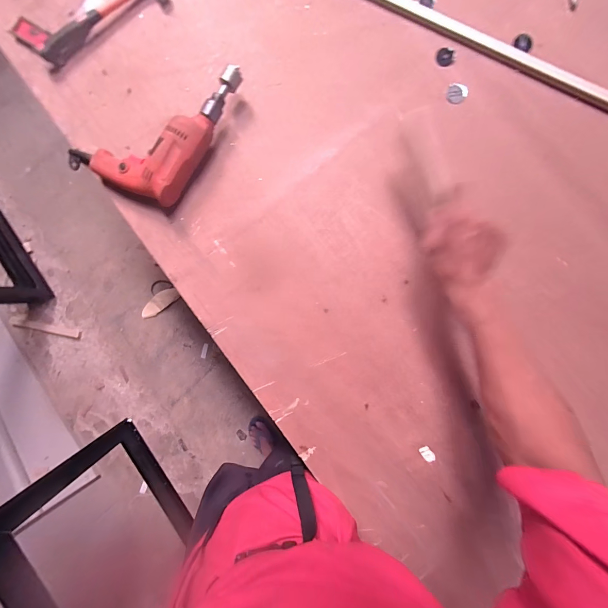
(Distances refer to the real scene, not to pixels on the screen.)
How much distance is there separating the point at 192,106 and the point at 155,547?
5.656 ft

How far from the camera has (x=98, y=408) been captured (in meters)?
1.40

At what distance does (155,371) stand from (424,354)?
1.30 m

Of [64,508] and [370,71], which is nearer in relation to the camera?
[370,71]

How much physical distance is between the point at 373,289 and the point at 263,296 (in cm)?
20.1

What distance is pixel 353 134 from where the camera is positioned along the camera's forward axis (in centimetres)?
54.9

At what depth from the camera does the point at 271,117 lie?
559mm

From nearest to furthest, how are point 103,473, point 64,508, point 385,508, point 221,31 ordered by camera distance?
point 385,508 → point 221,31 → point 64,508 → point 103,473

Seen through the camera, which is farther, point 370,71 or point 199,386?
point 199,386

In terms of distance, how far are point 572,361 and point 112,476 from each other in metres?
1.73

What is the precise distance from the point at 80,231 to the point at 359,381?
158.6 centimetres

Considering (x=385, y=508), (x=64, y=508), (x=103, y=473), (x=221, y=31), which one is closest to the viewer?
(x=385, y=508)

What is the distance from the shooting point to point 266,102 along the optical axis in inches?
22.02

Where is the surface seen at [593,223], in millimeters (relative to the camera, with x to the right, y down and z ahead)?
(486, -135, 499)

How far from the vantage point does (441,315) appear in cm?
51.2

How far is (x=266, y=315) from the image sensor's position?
0.55 meters

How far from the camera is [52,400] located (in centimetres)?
142.8

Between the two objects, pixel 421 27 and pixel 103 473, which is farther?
pixel 103 473

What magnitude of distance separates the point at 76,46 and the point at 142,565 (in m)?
1.81

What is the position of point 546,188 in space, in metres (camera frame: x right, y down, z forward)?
(0.410, -0.195, 0.503)

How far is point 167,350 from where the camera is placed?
1.41 metres

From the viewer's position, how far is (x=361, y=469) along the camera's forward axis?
1.707 feet

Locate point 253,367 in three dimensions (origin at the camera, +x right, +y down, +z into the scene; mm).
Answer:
(-93, 115, 542)
